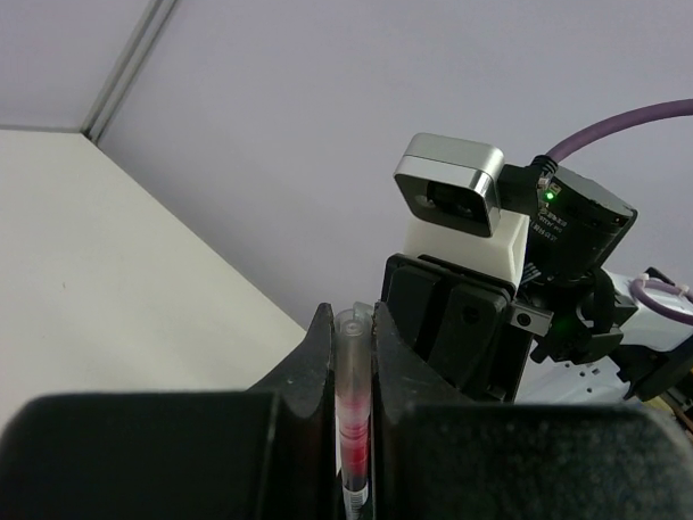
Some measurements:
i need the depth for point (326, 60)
72.5 cm from the camera.

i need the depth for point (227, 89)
77.3 cm from the camera.

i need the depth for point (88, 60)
72.3 cm from the camera.

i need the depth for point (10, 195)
56.1 cm from the camera.

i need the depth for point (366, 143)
74.1 cm from the camera.

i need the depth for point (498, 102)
68.0 cm from the camera.

